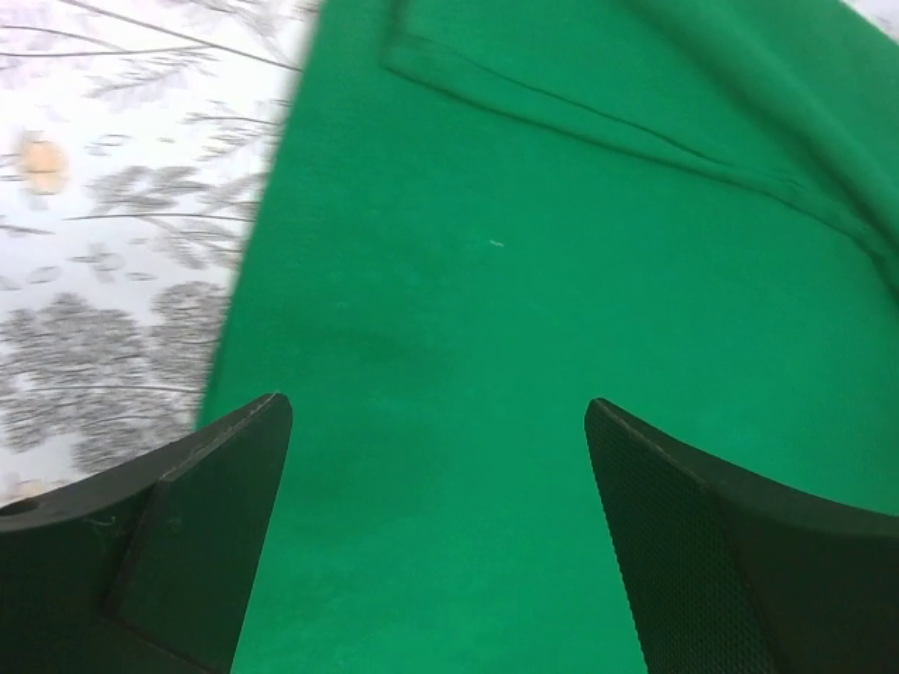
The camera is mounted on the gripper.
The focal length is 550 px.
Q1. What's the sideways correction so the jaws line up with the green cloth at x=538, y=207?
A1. Right 4.0 centimeters

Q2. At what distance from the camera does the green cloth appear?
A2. 21.6 centimeters

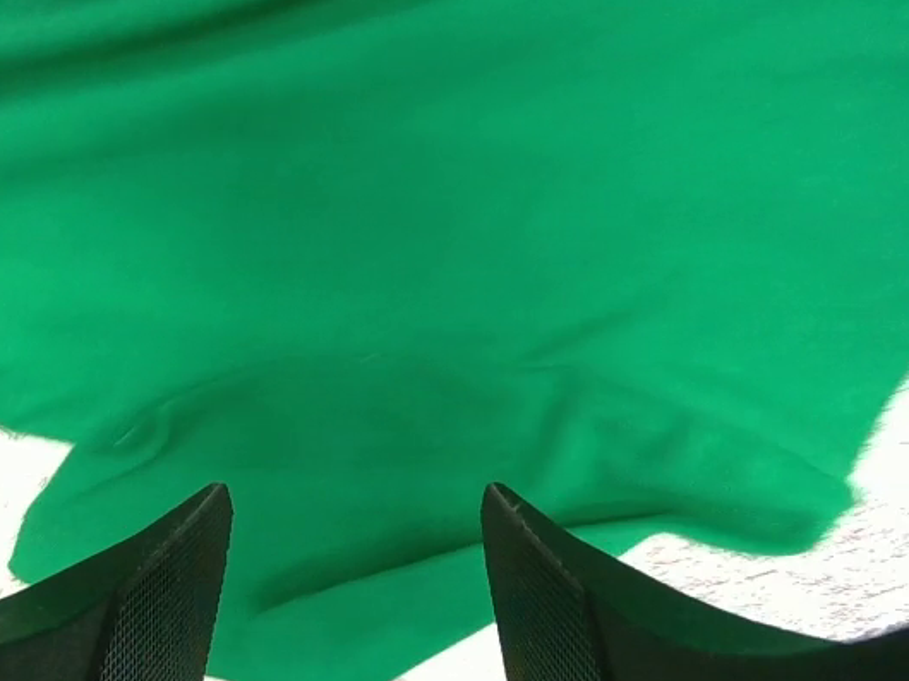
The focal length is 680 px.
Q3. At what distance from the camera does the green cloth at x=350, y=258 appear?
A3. 17.3 centimeters

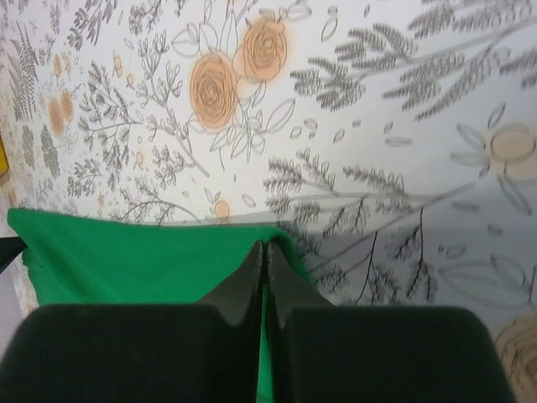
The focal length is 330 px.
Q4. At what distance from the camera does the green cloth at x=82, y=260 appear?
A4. 36.3 centimeters

